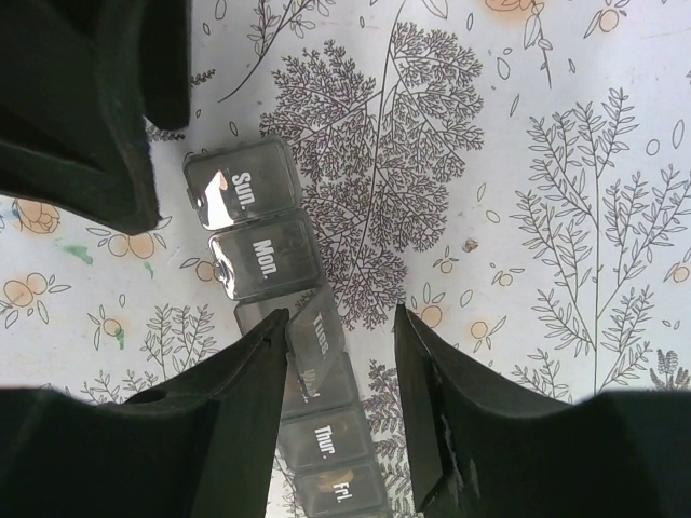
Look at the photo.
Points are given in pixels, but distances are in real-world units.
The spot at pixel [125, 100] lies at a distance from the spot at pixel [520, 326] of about 18.1 cm.
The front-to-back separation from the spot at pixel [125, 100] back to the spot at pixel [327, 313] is 7.5 cm.
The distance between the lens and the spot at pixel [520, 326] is 19.9 cm.
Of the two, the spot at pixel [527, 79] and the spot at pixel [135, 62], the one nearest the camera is the spot at pixel [135, 62].
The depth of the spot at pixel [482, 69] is 16.8 cm.
